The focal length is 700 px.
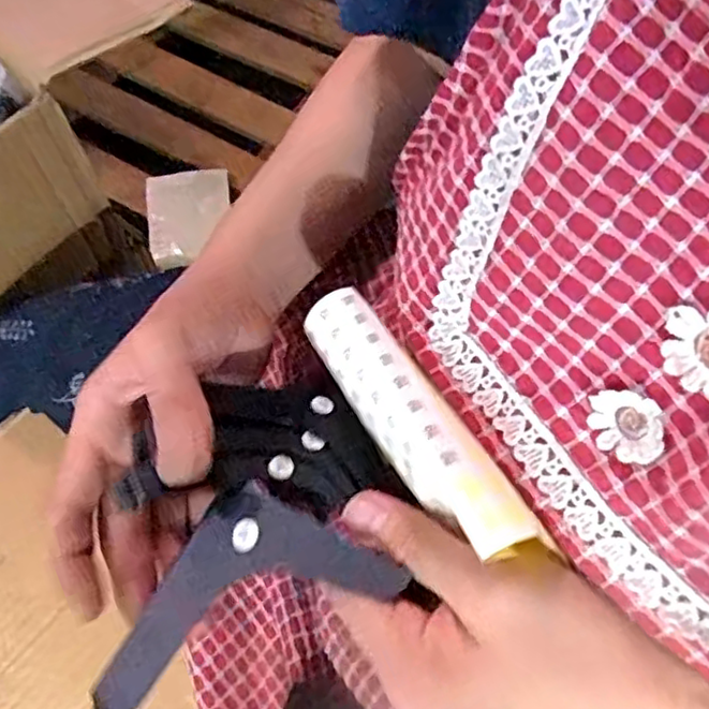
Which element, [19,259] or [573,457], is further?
[19,259]

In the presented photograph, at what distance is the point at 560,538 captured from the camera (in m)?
0.246

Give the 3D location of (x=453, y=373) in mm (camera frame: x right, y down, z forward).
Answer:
(37, 7, 271)

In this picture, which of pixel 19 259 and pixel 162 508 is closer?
pixel 162 508

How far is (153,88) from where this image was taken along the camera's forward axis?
3.950ft

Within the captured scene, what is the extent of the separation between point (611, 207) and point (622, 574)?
0.117 meters

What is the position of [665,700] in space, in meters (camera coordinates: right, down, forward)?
(0.099, 0.110, 0.235)

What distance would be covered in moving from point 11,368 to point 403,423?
1.380 feet

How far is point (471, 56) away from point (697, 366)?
0.438ft

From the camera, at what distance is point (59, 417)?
53.0cm

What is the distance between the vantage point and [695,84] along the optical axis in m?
0.192

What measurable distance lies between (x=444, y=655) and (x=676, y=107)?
7.23 inches

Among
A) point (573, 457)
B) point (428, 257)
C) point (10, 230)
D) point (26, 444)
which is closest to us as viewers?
point (573, 457)

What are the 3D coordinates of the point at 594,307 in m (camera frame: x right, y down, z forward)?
(0.077, -0.015, 0.230)

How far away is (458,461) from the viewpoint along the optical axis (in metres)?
0.237

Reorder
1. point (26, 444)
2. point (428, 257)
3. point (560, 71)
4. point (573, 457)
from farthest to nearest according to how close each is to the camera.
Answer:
point (26, 444) → point (428, 257) → point (573, 457) → point (560, 71)

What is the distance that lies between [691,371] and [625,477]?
4.2 centimetres

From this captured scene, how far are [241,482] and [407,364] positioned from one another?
86mm

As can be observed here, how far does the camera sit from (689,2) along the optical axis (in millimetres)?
189

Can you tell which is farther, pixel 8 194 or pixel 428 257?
pixel 8 194

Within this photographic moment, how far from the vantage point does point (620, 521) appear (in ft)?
0.773

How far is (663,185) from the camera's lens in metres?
0.207

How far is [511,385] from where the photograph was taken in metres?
0.260
